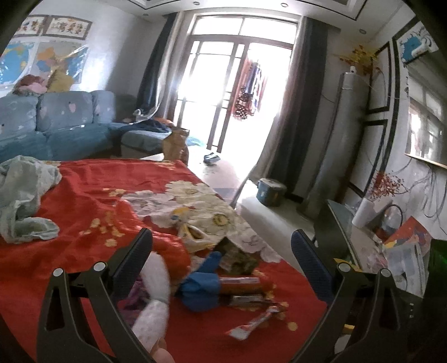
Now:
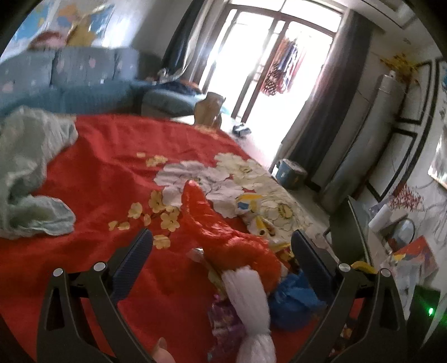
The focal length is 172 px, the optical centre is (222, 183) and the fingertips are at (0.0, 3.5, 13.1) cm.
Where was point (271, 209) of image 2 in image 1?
[205, 219]
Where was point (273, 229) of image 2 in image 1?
[200, 233]
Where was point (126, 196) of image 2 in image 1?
[91, 216]
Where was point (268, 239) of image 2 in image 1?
[189, 240]
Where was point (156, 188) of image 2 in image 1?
[112, 210]
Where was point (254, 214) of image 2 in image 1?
[181, 222]
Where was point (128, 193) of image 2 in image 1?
[93, 213]
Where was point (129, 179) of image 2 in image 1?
[94, 205]
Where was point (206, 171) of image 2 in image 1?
[155, 196]
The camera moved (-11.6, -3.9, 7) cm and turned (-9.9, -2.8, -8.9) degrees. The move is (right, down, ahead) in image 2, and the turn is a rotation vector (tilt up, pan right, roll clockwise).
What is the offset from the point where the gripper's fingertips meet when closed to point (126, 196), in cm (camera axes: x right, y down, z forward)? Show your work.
Match in image 1: (91, 216)
Lens distortion: too large to triangulate
Depth by eye ≈ 19.8 cm
Right of the camera ≈ -12.5 cm
Down from the camera ≈ 1.8 cm
Offset = (right, down, depth) - fingertips = (-12.5, 1.8, 19.8) - (0.0, 3.5, 13.1) = (-12.5, -1.7, 6.7) cm
Would closing now pinch that exact spot? no
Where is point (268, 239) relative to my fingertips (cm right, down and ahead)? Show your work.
Match in image 1: (189, 240)
Lens distortion: too large to triangulate
Depth by eye ≈ 22.2 cm
Right of the camera ≈ 6.4 cm
Down from the camera ≈ 7.8 cm
Offset = (right, down, depth) - fingertips = (6.4, 7.8, 22.2) - (0.0, 3.5, 13.1) = (6.4, 4.3, 9.1) cm
Would closing now pinch that exact spot? no
